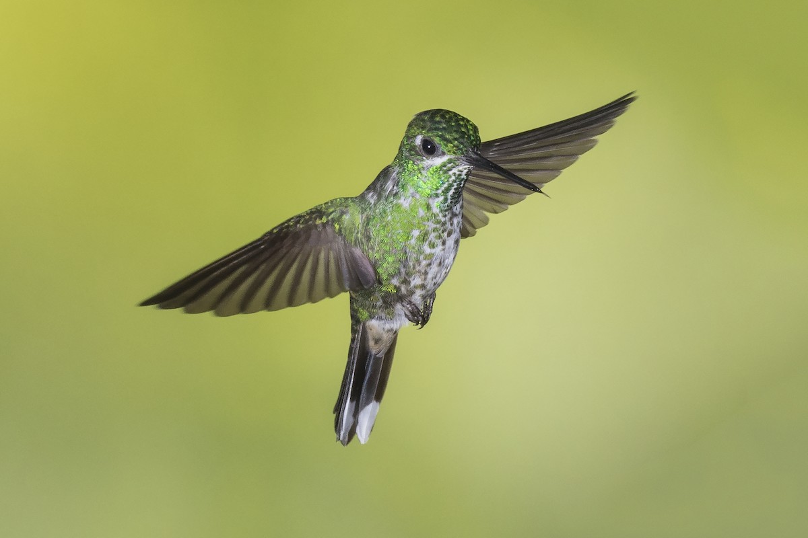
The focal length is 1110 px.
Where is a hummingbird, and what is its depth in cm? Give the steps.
Location: (390, 242)
Endpoints: (160, 306), (633, 93)
Size in the image = sqrt((633 - 160)**2 + (306 - 93)**2) = 519 px
Actual size ~ 10.4 cm
Distance from the camera = focal length * actual size / size in the image = 1110 * 10.4 / 519 = 22.2 cm
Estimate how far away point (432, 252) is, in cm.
21.6
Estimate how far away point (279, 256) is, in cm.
22.1
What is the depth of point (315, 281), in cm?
22.6
